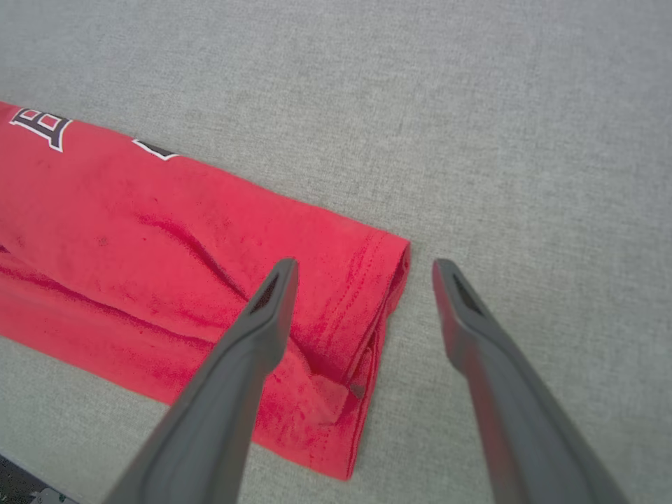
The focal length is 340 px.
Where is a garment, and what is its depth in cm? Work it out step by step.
Pixel: (124, 230)
Endpoints: (94, 374), (177, 154)
Apparent size = sqrt((177 - 94)**2 + (374 - 154)**2) = 235 px
Physical size ~ 13.3 cm
Distance from the camera = focal length * physical size / apparent size = 340 * 13.3 / 235 = 19.2 cm
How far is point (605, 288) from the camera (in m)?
0.162
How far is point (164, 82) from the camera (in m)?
0.235
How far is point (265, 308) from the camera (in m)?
0.086
